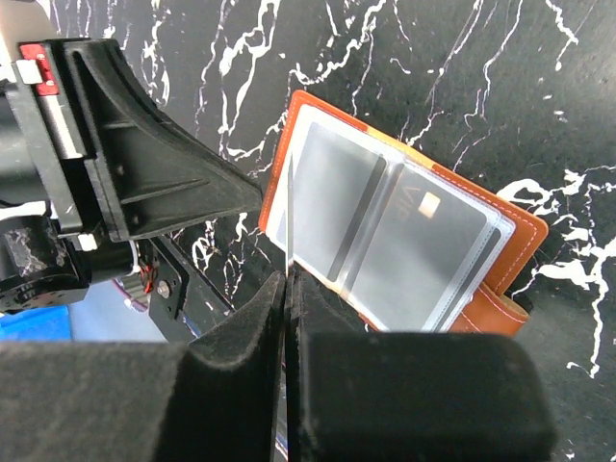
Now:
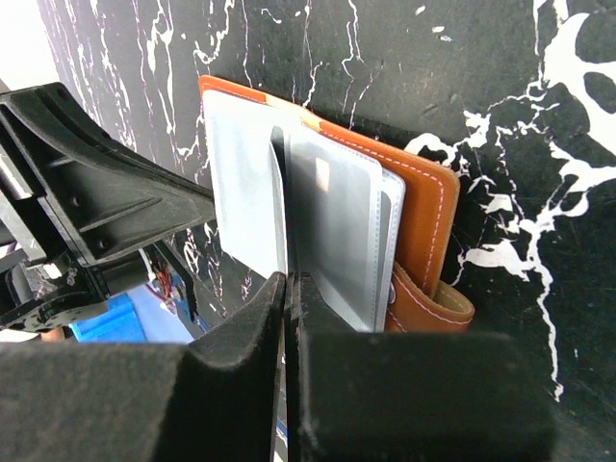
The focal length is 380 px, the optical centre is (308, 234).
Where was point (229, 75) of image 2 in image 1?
[330, 99]
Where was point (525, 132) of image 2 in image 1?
[609, 190]
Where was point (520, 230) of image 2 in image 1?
[590, 254]
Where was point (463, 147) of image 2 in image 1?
[557, 193]
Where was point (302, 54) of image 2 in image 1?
[425, 101]
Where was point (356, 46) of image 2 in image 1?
[482, 107]
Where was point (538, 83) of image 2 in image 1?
out of view
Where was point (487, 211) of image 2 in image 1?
[566, 239]
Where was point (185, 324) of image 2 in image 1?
[157, 322]
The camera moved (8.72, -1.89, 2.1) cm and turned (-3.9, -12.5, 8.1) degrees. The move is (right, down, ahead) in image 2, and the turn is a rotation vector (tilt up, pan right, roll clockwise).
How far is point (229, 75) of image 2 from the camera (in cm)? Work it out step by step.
Same point in image 1: (330, 99)
Lens distortion: small
With the camera's turn undone = (330, 99) rotated by (3.9, 12.5, -8.1) degrees = (394, 56)
Shift in x = 394 - 229 = 165 px
Pixels from centre = 394 - 308 = 86 px
Depth = (focal length · move right - pixels from centre · move ahead) / shift = (380 · 8.72 - 86 · 2.1) / 165 = (3313.6 - 180.6) / 165 = 3133 / 165 = 19.0 cm
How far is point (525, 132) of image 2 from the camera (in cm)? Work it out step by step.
Same point in image 1: (609, 190)
Lens distortion: small
With the camera's turn undone = (609, 190) rotated by (3.9, 12.5, -8.1) degrees = (767, 89)
Shift in x = 767 - 525 = 242 px
Pixels from centre = 767 - 308 = 459 px
Depth = (focal length · move right - pixels from centre · move ahead) / shift = (380 · 8.72 - 459 · 2.1) / 242 = (3313.6 - 963.9) / 242 = 2349.7 / 242 = 9.7 cm
